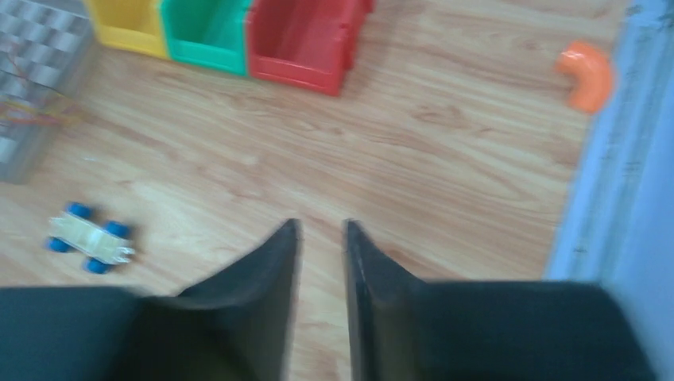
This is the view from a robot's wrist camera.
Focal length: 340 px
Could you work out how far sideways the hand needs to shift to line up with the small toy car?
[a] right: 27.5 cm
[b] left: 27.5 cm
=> b
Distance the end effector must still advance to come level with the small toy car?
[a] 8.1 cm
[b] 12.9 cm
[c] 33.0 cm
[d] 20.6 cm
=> b
